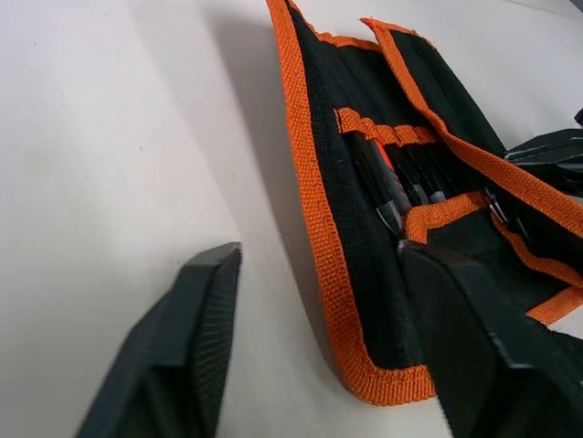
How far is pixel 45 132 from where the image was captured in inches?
3.98

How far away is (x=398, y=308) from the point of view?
10.6 centimetres

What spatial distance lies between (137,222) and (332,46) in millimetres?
134

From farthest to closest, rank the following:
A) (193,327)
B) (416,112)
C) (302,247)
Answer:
1. (416,112)
2. (302,247)
3. (193,327)

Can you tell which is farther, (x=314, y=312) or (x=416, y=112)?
(x=416, y=112)

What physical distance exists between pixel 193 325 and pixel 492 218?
149 millimetres

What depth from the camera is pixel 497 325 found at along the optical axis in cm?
6.0

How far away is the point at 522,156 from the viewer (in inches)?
6.83

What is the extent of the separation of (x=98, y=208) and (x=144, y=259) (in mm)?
19

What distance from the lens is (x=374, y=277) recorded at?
0.109 meters

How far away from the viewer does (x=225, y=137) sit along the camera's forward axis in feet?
0.417

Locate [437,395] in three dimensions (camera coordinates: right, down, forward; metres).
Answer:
(0.031, 0.038, 0.076)

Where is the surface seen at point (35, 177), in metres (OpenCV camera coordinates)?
(-0.069, -0.011, 0.094)

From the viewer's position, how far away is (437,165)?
16.4 cm

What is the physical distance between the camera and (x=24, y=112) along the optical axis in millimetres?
101

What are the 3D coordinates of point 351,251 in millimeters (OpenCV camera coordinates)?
(18, 10, 110)

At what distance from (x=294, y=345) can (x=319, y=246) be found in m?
0.029

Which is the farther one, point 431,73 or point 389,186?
point 431,73

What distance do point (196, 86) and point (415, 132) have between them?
0.329 ft

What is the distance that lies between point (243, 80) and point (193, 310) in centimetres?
10.8

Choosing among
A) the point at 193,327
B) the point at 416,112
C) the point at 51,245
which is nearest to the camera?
the point at 193,327

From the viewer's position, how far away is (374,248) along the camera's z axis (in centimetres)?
11.2

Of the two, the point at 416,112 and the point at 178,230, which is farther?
the point at 416,112
